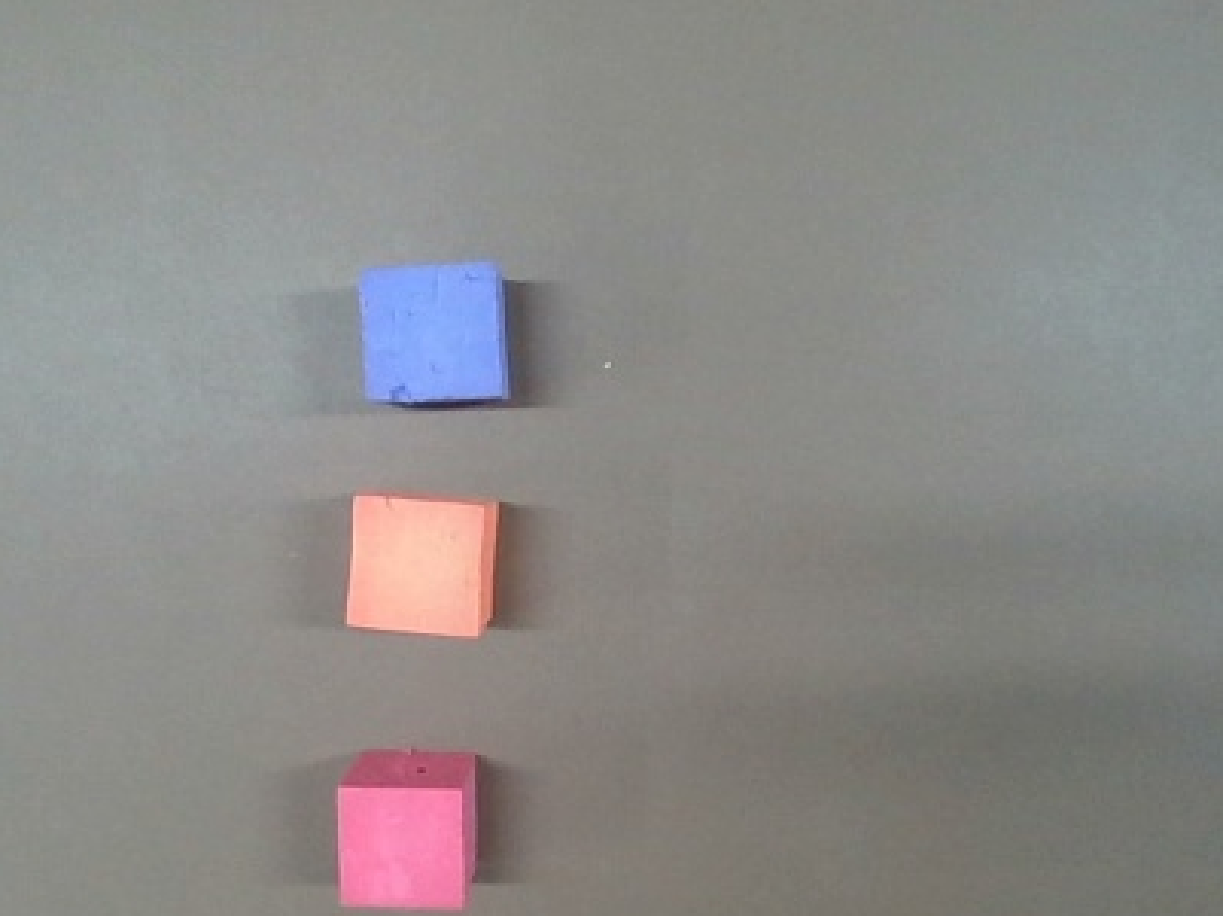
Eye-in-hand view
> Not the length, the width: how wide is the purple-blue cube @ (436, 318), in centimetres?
About 6.2 cm.
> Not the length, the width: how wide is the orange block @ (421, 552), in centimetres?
About 6.3 cm.
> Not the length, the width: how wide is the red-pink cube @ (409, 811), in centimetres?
About 6.4 cm.
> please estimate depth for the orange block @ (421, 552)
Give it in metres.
Roughly 0.533 m.
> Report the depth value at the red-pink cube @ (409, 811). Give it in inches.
Somewhere near 21.7 in.
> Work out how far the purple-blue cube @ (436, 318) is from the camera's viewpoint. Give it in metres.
About 0.522 m.
